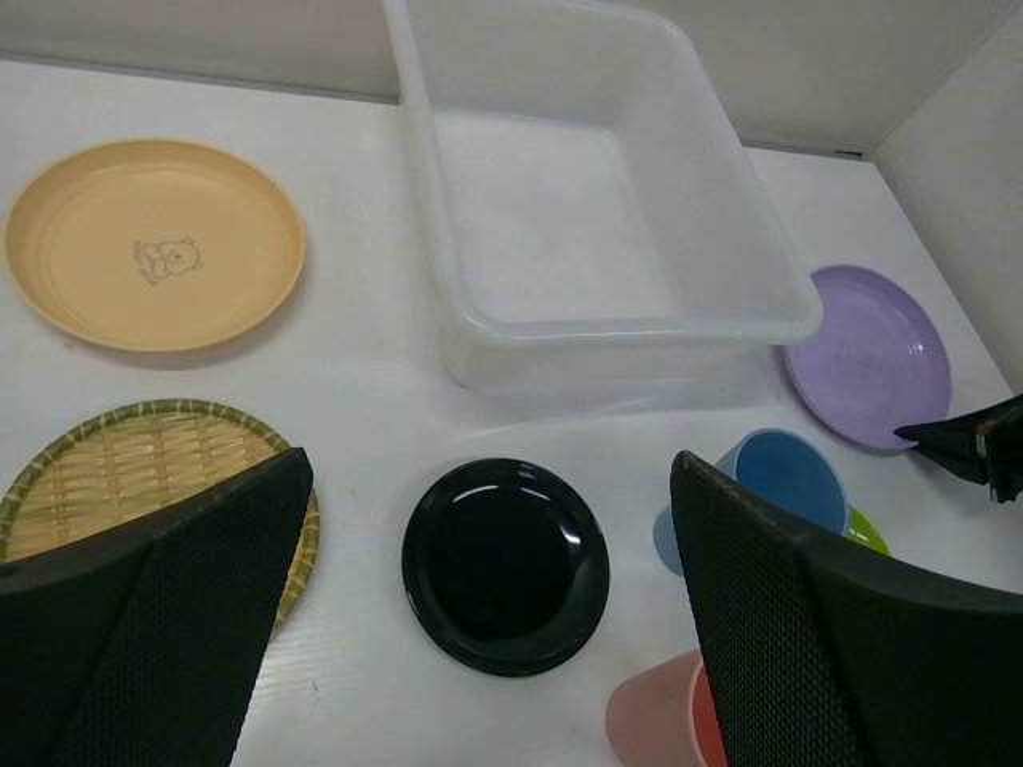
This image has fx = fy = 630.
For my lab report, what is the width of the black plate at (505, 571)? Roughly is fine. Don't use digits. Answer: fifteen centimetres
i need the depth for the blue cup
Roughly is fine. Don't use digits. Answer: forty-three centimetres
